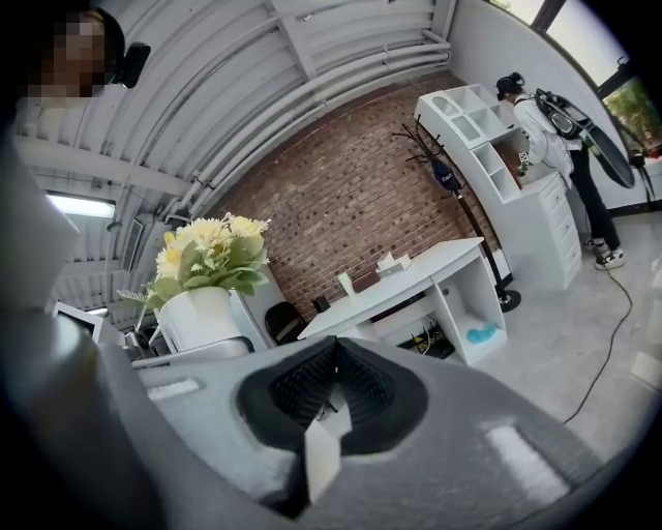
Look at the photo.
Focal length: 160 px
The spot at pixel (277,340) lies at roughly 41.8 in from the camera.
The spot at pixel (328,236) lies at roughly 58.8 in from the camera.
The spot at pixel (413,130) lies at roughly 49.0 in from the camera.
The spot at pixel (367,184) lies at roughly 54.5 in from the camera.
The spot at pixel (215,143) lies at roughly 50.4 in from the camera.
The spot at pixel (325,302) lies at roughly 52.3 in from the camera.
